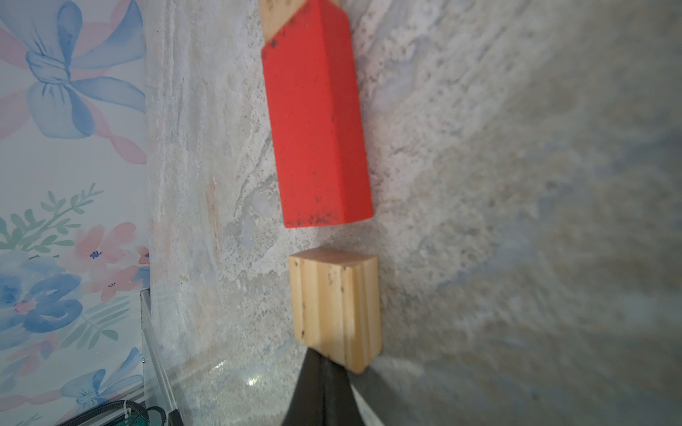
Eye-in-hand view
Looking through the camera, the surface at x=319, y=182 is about 72 millimetres away.
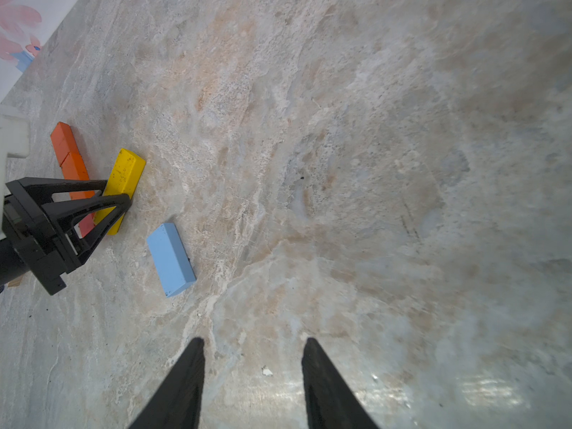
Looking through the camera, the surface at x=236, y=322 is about 201 millimetres away.
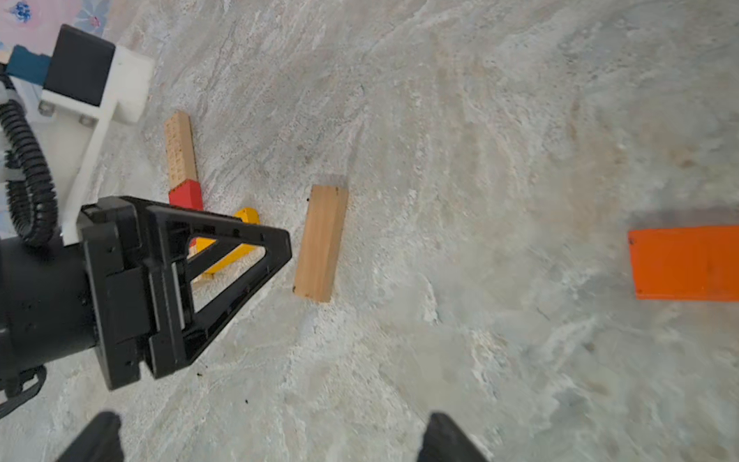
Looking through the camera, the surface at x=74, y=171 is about 195 millimetres away.
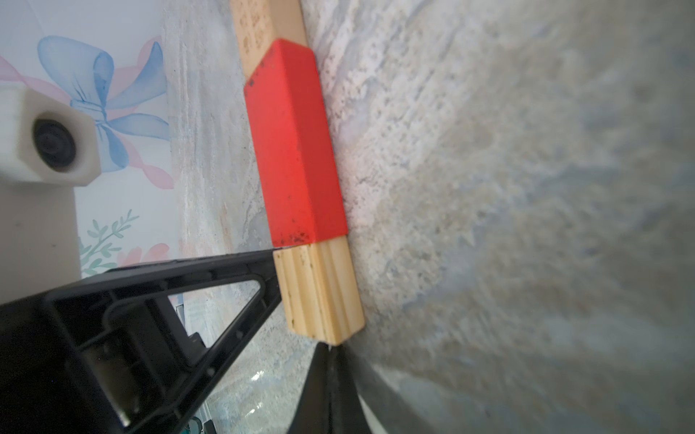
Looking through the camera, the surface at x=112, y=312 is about 82 millimetres away.
